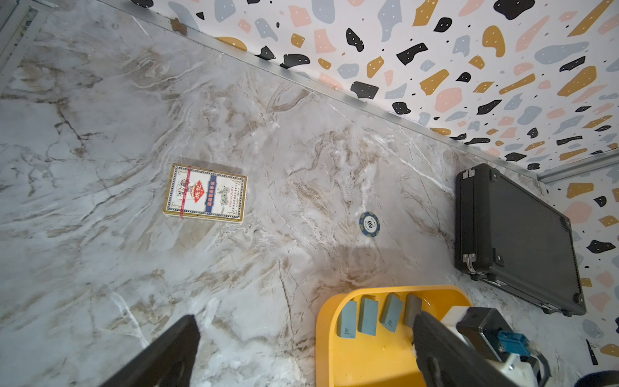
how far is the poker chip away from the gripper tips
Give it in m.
Roughly 0.288 m.
